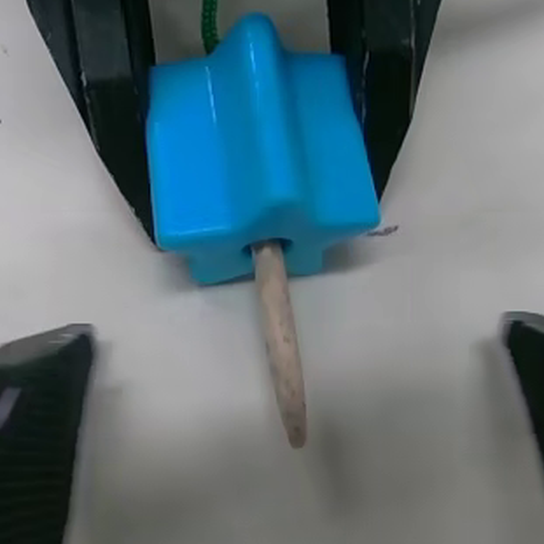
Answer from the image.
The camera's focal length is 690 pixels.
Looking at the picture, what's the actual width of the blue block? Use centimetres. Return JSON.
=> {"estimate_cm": 3.1}
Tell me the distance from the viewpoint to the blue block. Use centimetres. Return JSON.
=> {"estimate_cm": 9.3}
